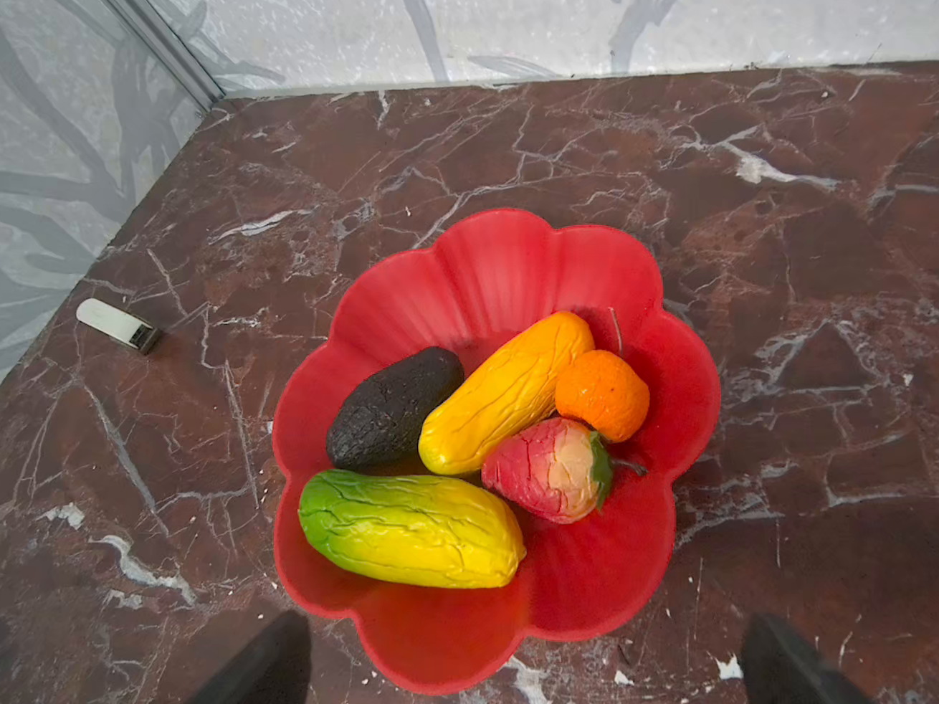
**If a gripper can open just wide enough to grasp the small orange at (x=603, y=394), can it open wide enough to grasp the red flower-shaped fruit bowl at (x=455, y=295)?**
no

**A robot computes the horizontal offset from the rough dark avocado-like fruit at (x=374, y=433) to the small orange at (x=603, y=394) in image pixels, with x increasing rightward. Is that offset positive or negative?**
positive

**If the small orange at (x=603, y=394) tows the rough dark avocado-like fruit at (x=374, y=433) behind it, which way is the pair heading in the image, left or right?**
right

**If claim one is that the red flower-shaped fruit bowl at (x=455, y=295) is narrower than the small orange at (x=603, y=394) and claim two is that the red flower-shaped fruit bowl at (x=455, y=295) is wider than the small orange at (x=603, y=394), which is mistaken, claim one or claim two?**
claim one

